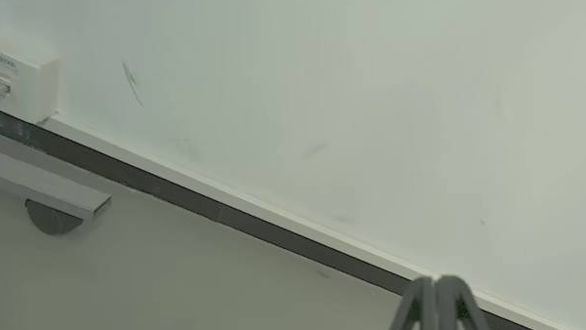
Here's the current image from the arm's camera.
Q: Please tell me whether the spot at pixel (464, 120) or the spot at pixel (247, 272) is farther from the camera.
A: The spot at pixel (247, 272).
Q: The spot at pixel (32, 106) is it farther from camera than the spot at pixel (299, 5)?
A: Yes.
Q: How far do you reckon the spot at pixel (32, 106) is from the spot at pixel (173, 237), in cm?
A: 23.7 centimetres.
Q: Let me know whether the spot at pixel (173, 237) is farther from the camera than 30 centimetres.
A: Yes.
